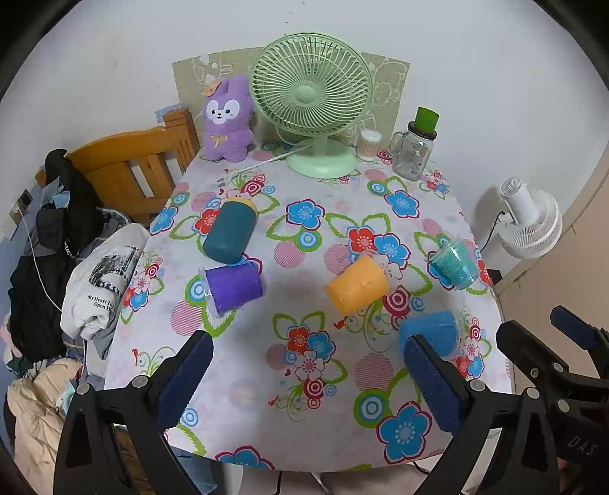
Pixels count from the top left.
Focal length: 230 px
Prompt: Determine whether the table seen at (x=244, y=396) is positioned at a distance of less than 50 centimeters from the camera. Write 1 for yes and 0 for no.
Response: 1

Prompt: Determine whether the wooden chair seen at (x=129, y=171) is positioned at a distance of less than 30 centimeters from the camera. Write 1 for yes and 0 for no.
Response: 0

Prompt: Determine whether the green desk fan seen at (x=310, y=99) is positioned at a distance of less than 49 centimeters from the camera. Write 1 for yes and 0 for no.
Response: 1

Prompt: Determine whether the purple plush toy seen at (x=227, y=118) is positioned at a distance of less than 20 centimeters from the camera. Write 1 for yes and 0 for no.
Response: 0

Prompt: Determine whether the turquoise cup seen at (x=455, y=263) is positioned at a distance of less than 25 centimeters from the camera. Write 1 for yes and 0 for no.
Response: 0

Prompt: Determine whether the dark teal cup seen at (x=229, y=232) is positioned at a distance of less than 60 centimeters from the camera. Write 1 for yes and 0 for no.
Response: 1

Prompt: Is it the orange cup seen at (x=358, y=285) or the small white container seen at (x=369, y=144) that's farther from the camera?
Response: the small white container

